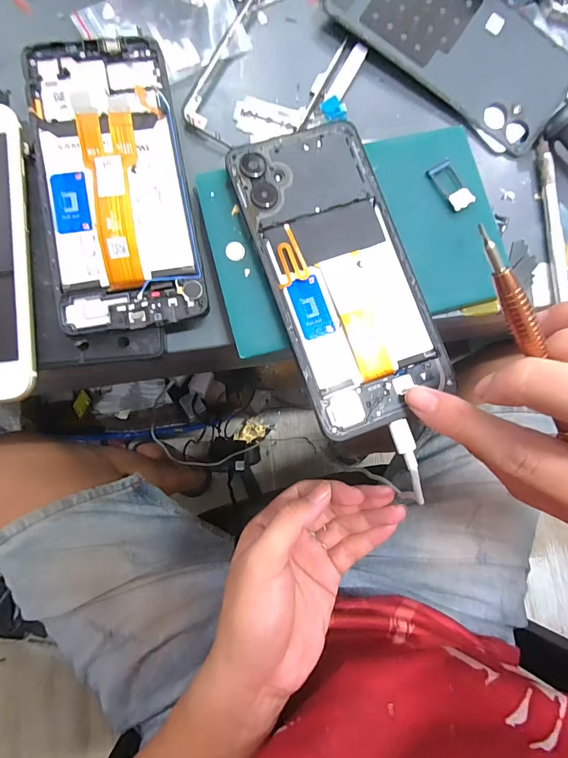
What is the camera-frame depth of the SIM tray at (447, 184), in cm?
21.5
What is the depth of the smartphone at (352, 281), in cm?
19.6
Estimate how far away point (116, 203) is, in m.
0.18
